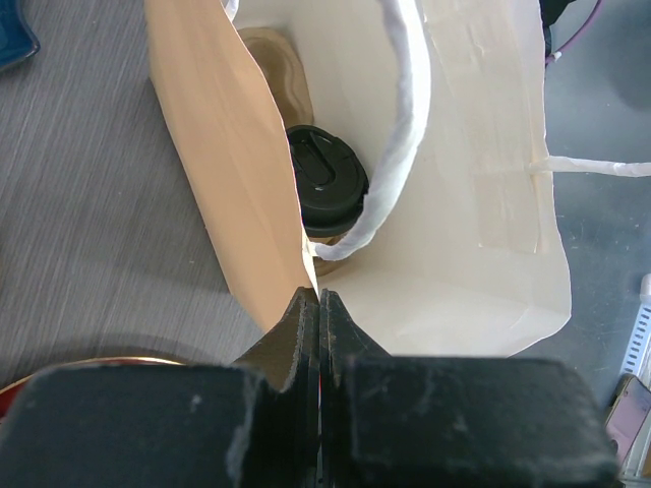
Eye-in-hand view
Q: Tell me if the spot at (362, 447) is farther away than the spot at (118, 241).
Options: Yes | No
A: No
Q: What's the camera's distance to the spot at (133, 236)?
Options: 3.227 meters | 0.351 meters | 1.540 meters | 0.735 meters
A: 0.351 meters
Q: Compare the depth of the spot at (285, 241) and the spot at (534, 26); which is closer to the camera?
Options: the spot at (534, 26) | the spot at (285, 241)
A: the spot at (285, 241)
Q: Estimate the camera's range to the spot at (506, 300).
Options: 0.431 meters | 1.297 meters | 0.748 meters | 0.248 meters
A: 0.248 meters
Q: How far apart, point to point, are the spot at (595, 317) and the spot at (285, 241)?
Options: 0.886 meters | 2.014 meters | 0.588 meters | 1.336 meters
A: 0.588 meters
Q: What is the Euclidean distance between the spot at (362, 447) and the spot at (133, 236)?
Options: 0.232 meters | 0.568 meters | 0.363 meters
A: 0.363 meters
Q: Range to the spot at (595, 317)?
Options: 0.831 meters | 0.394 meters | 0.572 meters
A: 0.572 meters
